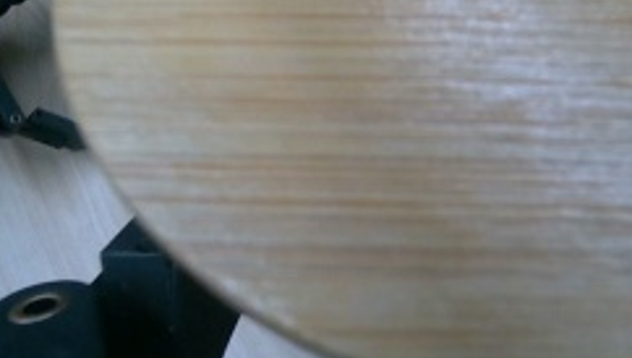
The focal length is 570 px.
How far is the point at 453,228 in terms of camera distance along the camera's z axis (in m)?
0.052

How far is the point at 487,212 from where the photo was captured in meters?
0.052

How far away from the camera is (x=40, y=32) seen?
406mm

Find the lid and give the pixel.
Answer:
(518,84)

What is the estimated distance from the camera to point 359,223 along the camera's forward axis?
5.3cm

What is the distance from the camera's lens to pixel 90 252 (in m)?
0.345
